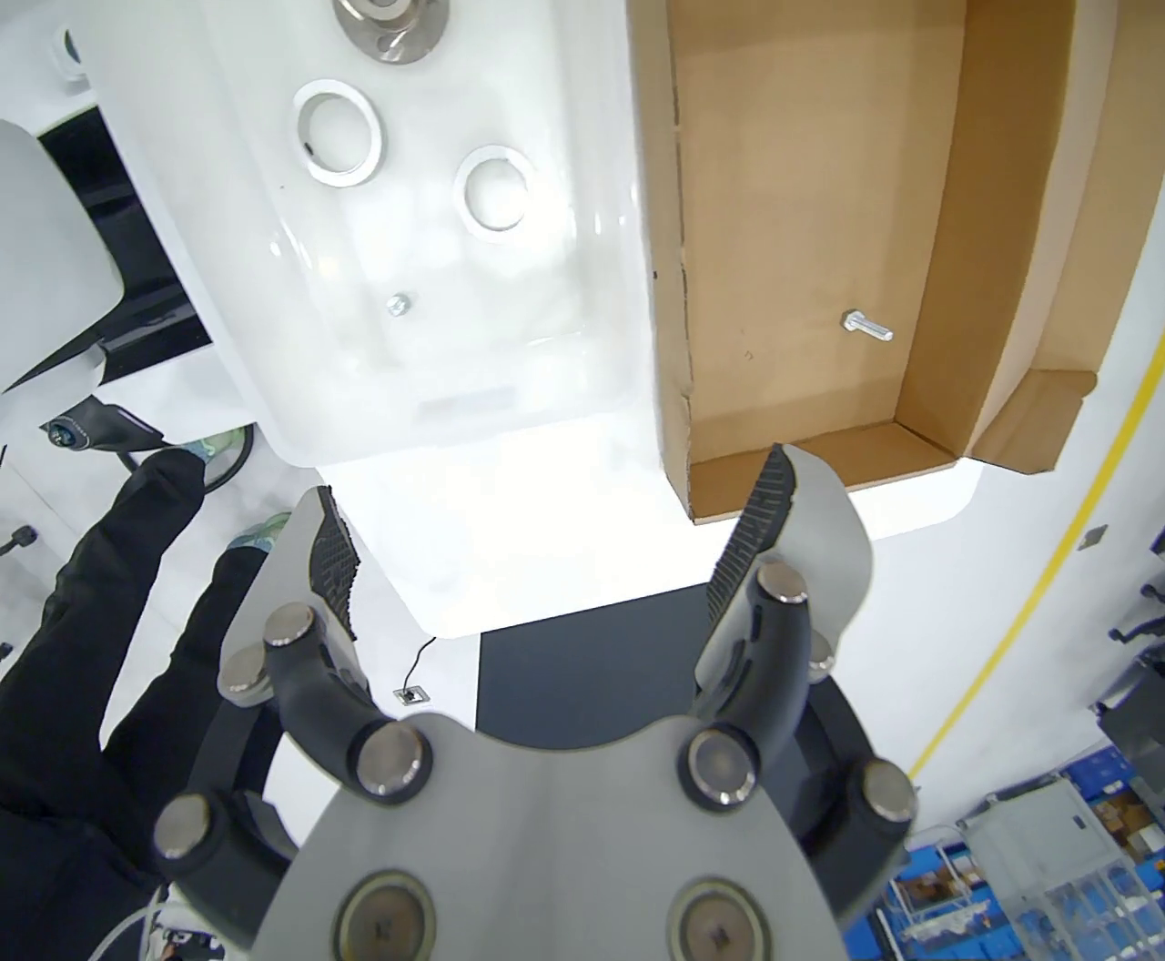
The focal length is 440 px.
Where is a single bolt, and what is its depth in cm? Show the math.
Pixel: (864, 324)
Endpoints: (842, 317), (893, 332)
Size in the image = √((893 - 842)² + (332 - 317)²) = 53 px
Real size ≈ 3.6 cm
Depth = focal length · real size / size in the image = 440 · 3.6 / 53 = 29.9 cm
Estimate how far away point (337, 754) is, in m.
0.061
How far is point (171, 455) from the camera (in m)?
0.979
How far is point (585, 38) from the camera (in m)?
0.216
